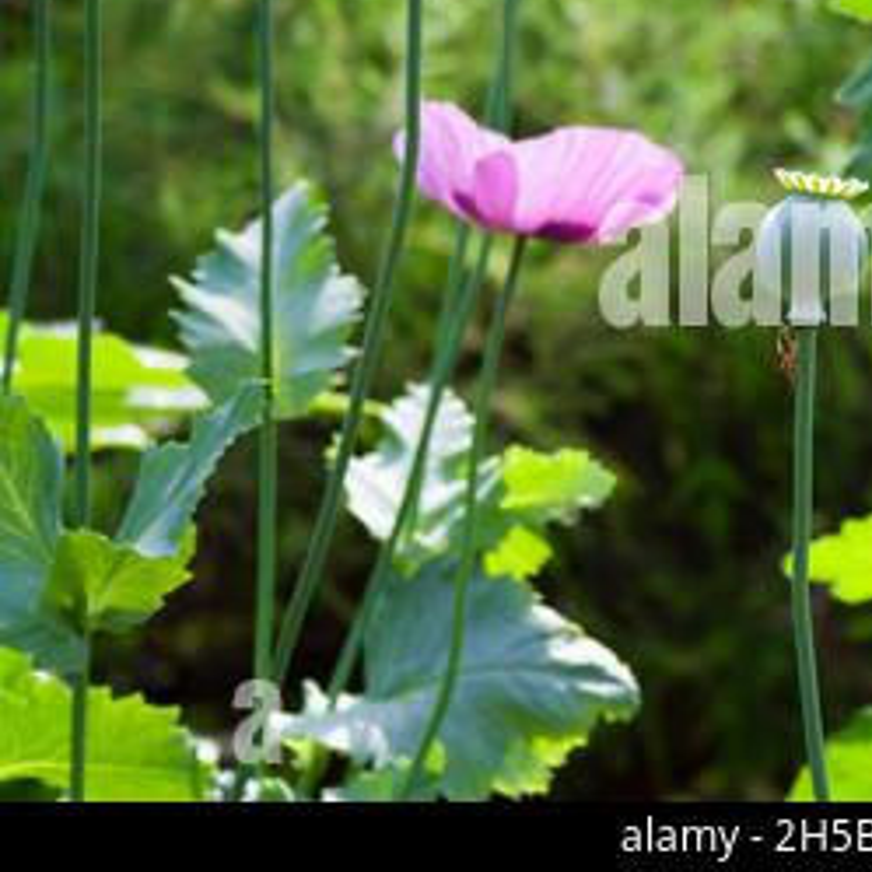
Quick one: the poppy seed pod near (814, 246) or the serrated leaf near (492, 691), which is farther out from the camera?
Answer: serrated leaf
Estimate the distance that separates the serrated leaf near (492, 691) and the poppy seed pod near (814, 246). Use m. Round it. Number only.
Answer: 0.3
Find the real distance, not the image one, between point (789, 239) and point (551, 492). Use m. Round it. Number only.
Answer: 0.4
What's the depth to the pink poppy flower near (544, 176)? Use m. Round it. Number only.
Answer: 1.4
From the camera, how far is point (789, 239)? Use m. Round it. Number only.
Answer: 1.2
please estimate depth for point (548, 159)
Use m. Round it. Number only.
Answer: 1.4
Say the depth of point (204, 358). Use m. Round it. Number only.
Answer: 1.5
